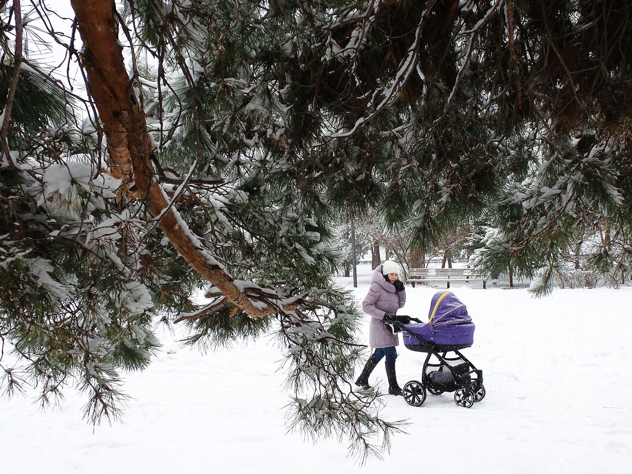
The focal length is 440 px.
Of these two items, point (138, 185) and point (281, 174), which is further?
point (281, 174)

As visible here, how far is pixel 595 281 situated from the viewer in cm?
1291

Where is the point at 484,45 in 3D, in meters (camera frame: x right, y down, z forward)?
(0.94, -1.07, 2.48)

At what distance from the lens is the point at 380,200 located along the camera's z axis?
2.78m

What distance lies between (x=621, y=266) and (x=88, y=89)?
15.5ft

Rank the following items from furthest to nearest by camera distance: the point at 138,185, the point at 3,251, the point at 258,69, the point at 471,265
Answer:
the point at 471,265 → the point at 258,69 → the point at 138,185 → the point at 3,251

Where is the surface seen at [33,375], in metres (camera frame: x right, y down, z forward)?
(-1.40, 0.69, 2.18)

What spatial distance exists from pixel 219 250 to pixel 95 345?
1.05 meters

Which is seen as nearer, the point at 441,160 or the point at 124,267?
the point at 124,267

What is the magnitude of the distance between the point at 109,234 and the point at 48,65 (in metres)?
0.79

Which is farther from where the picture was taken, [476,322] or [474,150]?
[476,322]

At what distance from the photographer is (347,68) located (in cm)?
223

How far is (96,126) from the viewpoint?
1178 mm

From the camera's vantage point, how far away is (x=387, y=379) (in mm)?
5306

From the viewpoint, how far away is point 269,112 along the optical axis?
2186 mm

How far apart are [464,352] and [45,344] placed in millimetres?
6211

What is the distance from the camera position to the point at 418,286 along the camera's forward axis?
14.5 m

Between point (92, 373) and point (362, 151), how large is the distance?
5.81 feet

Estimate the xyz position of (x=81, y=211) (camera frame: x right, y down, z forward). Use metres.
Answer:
(-0.66, -0.07, 1.23)

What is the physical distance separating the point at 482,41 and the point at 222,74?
4.54 feet

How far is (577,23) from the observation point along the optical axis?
2209 millimetres

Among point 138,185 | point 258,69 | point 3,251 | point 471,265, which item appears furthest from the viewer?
point 471,265

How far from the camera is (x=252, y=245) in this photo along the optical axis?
2726 millimetres
